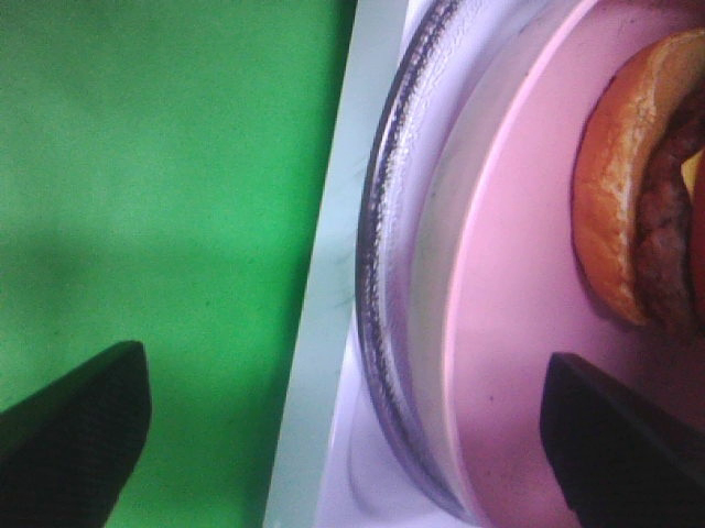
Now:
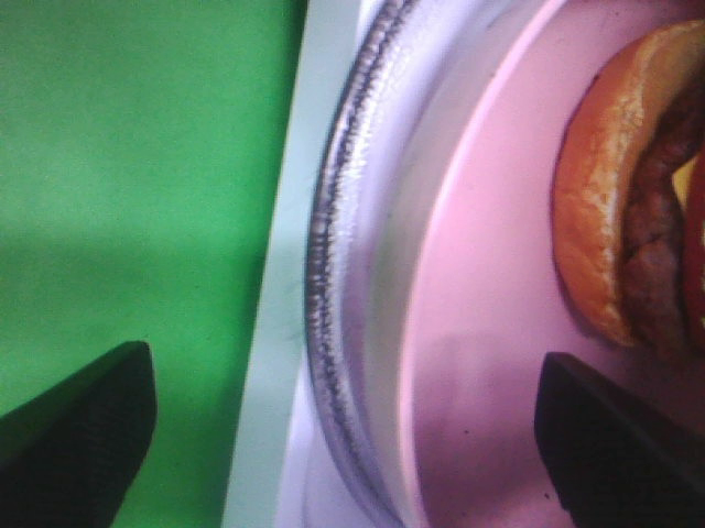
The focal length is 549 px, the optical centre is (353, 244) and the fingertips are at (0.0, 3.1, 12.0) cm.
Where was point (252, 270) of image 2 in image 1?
[301, 262]
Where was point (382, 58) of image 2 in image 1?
[426, 59]
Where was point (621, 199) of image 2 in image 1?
[635, 188]
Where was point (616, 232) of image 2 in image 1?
[630, 218]
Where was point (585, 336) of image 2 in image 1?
[600, 318]
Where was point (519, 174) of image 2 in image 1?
[542, 164]
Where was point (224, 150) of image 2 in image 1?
[277, 142]
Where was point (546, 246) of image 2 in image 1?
[566, 233]
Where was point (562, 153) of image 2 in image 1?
[582, 147]
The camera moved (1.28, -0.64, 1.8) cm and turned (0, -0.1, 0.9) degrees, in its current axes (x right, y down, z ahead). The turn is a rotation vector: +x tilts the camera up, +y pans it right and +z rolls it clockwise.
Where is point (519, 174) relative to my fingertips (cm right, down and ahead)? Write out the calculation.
In image 1: (542, 164)
Lens distortion: small
Without the rotation = (542, 164) rotated by (0, 0.1, -0.9) degrees = (542, 161)
Parallax in x = 542 - 519 = 23 px
Pixels from centre = 542 - 353 = 189 px
Depth = (focal length × move right - pixels from centre × move ahead) / parallax = (549 × 1.28 - 189 × 1.8) / 23 = (702.72 - 340.2) / 23 = 362.52 / 23 = 15.8 cm
Right of the camera = (x - centre x) × depth / focal length = (519 - 353) × 15.8 / 549 = 4.8 cm
Down from the camera = (y - centre y) × depth / focal length = (174 - 244) × 15.8 / 549 = -2.0 cm
From the fingertips = (right, down, depth) - fingertips = (4.8, -2.0, 15.8) - (0.0, 3.1, 12.0) = (4.8, -5.1, 3.8) cm
Is that point where the fingertips would close? no
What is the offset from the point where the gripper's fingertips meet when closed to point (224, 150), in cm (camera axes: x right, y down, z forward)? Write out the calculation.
In image 1: (277, 142)
Lens distortion: small
Without the rotation = (277, 142) rotated by (0, 0.1, -0.9) degrees = (276, 143)
Parallax in x = 276 - 224 = 52 px
Pixels from centre = 276 - 353 = -77 px
Depth = (focal length × move right - pixels from centre × move ahead) / parallax = (549 × 1.28 - (-77) × 1.8) / 52 = (702.72 - (-138.6)) / 52 = 841.32 / 52 = 16.2 cm
Right of the camera = (x - centre x) × depth / focal length = (224 - 353) × 16.2 / 549 = -3.8 cm
Down from the camera = (y - centre y) × depth / focal length = (150 - 244) × 16.2 / 549 = -2.8 cm
From the fingertips = (right, down, depth) - fingertips = (-3.8, -2.8, 16.2) - (0.0, 3.1, 12.0) = (-3.8, -5.9, 4.2) cm
Is that point where the fingertips would close? no
